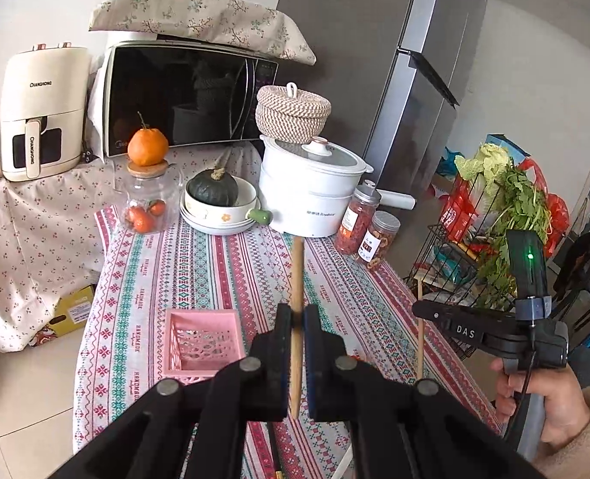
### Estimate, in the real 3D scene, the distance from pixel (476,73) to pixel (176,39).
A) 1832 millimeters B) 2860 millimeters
B)

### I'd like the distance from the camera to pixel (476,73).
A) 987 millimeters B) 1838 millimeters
B)

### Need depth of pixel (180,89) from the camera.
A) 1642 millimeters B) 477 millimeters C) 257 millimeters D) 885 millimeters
B)

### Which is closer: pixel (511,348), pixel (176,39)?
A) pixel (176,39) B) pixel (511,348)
B)

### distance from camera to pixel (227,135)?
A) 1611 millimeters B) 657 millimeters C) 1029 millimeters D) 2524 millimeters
B)

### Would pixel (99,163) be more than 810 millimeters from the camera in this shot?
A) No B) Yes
A)

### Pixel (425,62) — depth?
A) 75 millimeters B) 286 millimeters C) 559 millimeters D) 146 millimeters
C)

